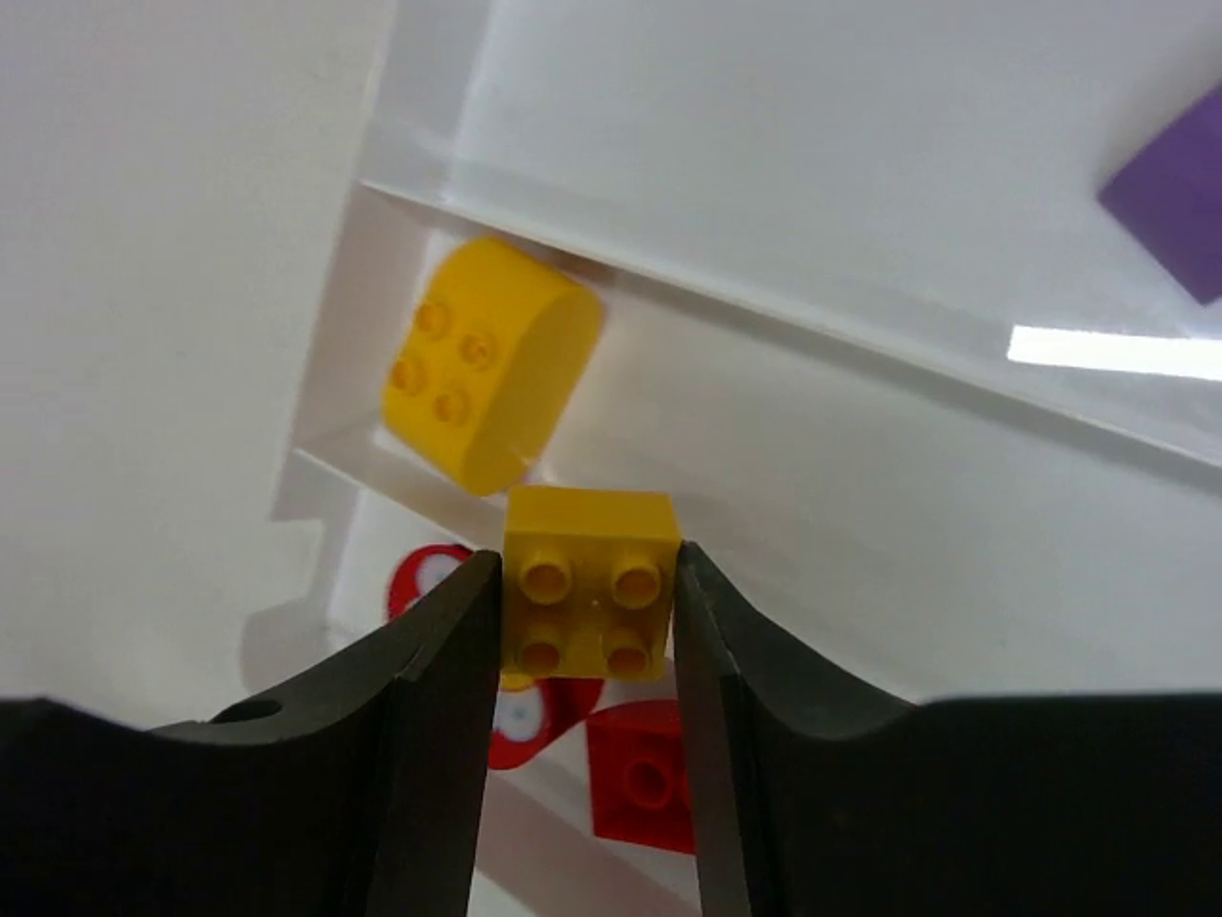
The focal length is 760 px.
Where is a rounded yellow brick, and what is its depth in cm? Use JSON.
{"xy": [485, 358], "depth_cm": 17.9}
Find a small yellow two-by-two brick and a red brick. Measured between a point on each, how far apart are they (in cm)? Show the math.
Small yellow two-by-two brick: at (589, 583), depth ≈ 13.6 cm
Red brick: at (650, 774), depth ≈ 19.0 cm
Offset across the image ≈ 5.8 cm
Depth offset = 19.0 − 13.6 = 5.4 cm
Straight-line distance = √(offset across the image² + depth offset²) = √(5.8² + 5.4²) = 7.9 cm
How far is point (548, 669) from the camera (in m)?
0.138
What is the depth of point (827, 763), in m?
0.044
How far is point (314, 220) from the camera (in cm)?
25.9
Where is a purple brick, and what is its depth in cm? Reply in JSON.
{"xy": [1165, 172], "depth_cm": 14.0}
